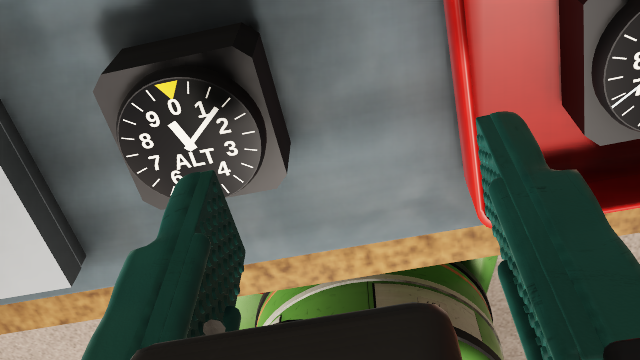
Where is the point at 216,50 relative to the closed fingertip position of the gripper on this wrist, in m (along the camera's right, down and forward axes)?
(-0.041, -0.043, 0.033)

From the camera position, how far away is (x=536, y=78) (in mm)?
217

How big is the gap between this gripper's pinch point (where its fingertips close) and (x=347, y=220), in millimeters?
100

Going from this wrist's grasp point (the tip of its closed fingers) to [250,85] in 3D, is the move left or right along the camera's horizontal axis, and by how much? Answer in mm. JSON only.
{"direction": "left", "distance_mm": 31}

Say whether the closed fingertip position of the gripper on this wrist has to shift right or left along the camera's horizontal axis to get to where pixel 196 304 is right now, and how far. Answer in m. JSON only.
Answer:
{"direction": "left", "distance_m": 0.034}

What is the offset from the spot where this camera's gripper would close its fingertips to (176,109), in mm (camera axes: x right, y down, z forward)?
(-54, -25, 36)

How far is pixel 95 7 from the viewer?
210 millimetres

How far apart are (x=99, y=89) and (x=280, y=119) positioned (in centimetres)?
6.2

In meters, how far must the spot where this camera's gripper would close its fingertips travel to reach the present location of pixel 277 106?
0.07

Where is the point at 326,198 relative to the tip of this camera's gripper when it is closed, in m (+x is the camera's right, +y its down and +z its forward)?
(-0.006, 0.005, 0.093)

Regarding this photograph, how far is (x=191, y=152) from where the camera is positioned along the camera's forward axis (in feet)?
0.66

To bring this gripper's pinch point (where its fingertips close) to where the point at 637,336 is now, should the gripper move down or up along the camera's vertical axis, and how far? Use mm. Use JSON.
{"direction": "down", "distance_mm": 19}

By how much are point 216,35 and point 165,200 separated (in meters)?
0.06

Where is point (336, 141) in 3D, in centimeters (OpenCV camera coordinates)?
(0.6, -1.5, 23.7)

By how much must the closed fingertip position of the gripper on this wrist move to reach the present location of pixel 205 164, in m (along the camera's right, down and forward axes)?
(-0.047, -0.008, 0.047)

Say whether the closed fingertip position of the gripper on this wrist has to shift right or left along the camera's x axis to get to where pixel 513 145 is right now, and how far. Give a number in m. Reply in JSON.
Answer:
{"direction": "right", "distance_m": 0.033}

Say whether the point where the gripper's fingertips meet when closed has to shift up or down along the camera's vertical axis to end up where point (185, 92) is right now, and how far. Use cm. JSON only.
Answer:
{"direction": "up", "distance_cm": 3.0}

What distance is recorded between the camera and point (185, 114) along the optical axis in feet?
0.64

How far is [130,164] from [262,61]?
0.185 ft

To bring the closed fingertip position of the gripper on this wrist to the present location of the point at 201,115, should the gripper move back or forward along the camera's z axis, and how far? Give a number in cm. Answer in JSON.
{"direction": "forward", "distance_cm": 3.7}
